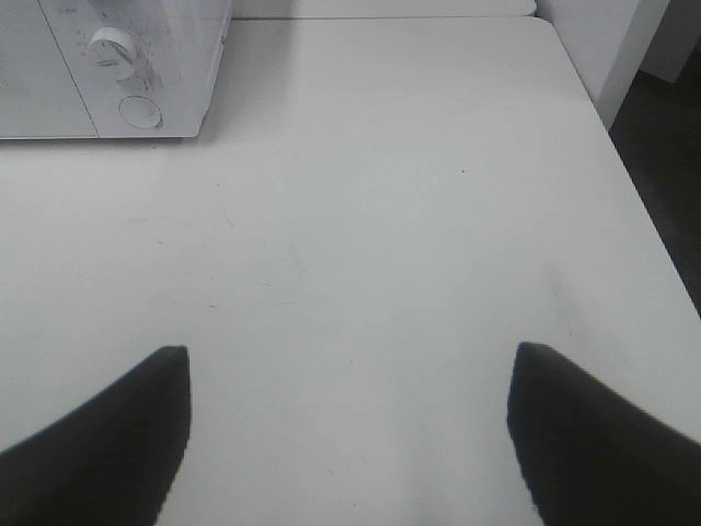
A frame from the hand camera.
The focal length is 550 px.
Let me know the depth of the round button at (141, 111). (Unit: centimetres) 49.1 centimetres
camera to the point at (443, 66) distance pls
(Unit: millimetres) 618 millimetres
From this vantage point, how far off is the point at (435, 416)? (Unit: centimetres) 35.8 centimetres
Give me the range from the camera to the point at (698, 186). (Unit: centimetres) 149.0 centimetres
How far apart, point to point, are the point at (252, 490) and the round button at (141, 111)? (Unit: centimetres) 33.5 centimetres
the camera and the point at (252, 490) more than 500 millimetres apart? nope
